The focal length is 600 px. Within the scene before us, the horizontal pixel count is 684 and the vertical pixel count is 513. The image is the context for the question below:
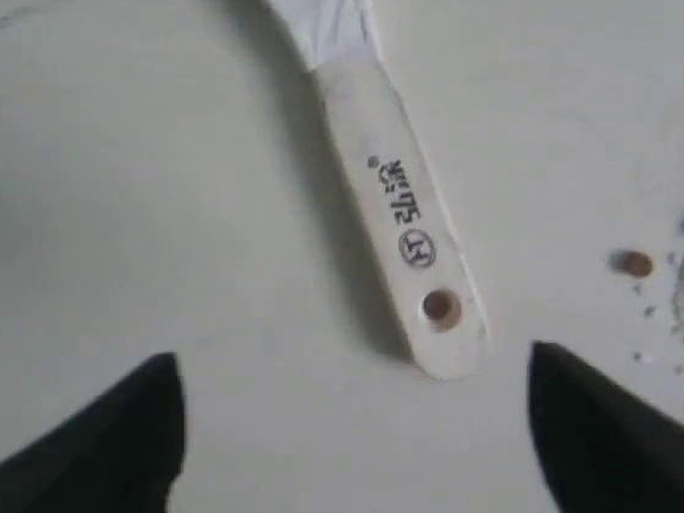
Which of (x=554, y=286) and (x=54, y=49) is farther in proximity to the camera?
(x=554, y=286)

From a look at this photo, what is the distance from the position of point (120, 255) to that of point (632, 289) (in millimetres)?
161

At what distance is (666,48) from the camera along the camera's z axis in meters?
0.179

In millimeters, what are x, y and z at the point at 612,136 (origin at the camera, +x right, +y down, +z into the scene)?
(84, -37, 184)

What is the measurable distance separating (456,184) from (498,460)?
0.308 feet

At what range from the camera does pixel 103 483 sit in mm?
86

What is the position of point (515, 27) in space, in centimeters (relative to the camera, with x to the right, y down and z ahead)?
(5.2, -6.8, 17.5)

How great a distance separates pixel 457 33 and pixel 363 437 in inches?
5.12

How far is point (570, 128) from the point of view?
182 mm

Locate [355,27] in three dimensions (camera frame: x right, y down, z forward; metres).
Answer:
(0.004, -0.067, 0.172)

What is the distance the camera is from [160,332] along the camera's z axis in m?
0.188

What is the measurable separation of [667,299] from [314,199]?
119mm

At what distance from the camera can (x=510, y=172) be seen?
18.4 centimetres

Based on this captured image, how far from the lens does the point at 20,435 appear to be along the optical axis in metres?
0.193

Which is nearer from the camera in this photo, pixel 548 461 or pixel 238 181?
pixel 548 461

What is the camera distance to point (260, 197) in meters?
0.181

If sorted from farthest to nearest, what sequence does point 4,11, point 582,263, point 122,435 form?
point 582,263 > point 4,11 > point 122,435

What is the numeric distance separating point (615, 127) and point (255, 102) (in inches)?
4.33

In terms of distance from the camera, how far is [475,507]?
0.206 m

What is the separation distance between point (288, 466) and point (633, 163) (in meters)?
0.146

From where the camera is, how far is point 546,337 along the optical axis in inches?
7.67

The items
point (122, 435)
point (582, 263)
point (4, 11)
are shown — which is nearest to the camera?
point (122, 435)
